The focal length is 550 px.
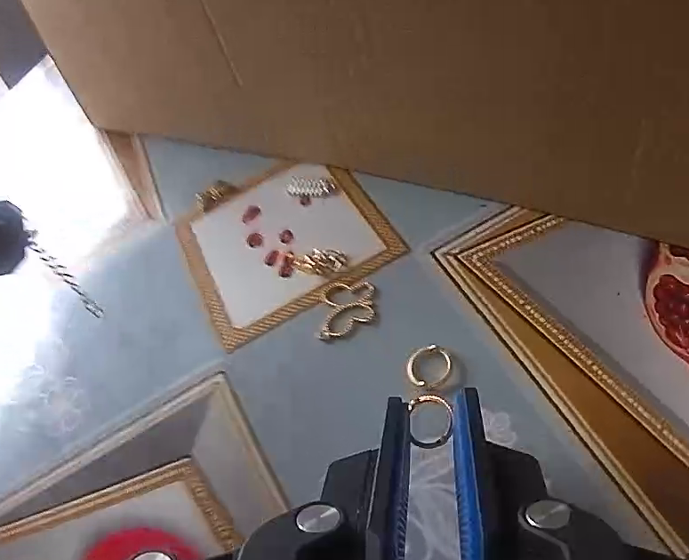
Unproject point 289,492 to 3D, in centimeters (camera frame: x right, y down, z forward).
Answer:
(-1.6, 5.7, 13.9)

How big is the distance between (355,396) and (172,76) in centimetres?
13.9

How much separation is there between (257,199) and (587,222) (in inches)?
4.66

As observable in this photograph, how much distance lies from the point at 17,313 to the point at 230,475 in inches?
5.46

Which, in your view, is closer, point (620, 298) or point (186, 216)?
point (620, 298)

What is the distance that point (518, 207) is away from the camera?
171 mm

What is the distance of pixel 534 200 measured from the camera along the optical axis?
0.535 ft

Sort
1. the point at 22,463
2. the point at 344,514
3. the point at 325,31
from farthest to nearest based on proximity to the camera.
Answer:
the point at 22,463 > the point at 325,31 > the point at 344,514

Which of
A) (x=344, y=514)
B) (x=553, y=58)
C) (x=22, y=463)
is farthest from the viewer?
(x=22, y=463)

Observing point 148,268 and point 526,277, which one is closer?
point 526,277

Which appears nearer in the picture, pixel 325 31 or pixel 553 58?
pixel 553 58

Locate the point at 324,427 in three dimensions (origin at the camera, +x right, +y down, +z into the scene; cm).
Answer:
(-0.6, 4.1, 14.7)

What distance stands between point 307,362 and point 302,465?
0.103 ft

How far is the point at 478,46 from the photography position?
125mm

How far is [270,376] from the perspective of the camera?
0.16 m

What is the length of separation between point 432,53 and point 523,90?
2.6 centimetres

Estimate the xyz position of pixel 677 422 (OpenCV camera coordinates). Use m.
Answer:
(0.086, 0.038, 0.120)

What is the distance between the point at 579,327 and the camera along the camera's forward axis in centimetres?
14.4

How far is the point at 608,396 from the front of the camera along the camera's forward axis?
130 mm

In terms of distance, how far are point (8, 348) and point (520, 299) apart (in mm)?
207

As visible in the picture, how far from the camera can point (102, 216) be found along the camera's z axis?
227 mm

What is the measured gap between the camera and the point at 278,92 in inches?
6.94

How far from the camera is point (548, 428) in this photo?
13.1cm
